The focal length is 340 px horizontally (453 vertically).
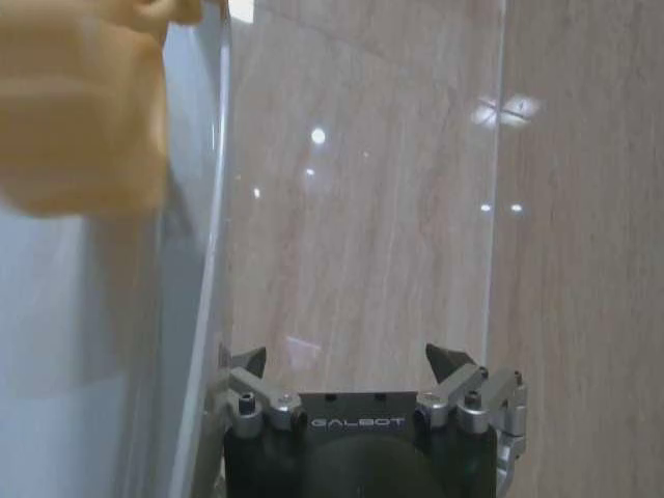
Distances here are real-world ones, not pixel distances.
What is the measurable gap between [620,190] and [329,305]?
33.5cm

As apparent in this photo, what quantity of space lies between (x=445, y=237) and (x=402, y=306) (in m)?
0.11

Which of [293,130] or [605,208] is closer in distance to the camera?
[605,208]

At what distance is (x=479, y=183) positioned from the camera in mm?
550

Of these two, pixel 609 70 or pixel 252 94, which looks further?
pixel 252 94

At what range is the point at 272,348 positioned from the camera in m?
0.44

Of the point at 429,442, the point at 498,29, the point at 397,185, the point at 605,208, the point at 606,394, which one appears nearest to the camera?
the point at 429,442

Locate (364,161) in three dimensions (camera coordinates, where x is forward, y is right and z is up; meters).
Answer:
(0.523, 0.047, 0.107)

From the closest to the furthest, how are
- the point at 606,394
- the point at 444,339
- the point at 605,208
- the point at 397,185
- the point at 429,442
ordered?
the point at 429,442, the point at 606,394, the point at 605,208, the point at 444,339, the point at 397,185

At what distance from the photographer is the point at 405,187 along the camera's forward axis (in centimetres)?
52.4

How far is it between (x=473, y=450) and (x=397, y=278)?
370 millimetres

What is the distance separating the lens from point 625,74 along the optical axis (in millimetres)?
351

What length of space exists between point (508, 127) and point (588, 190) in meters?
0.21

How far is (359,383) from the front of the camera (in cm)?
44.1

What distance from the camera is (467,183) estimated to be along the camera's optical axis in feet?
1.79

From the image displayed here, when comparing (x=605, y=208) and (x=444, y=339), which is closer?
(x=605, y=208)

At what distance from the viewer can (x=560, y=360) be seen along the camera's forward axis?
1.216 ft

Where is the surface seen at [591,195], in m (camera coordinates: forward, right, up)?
(0.367, 0.284, 0.047)

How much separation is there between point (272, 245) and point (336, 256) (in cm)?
9.1

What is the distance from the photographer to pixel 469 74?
0.60m

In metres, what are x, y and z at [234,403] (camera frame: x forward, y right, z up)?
(0.133, -0.039, -0.045)

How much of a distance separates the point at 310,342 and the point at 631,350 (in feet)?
1.09

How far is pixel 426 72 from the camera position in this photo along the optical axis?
0.59 metres
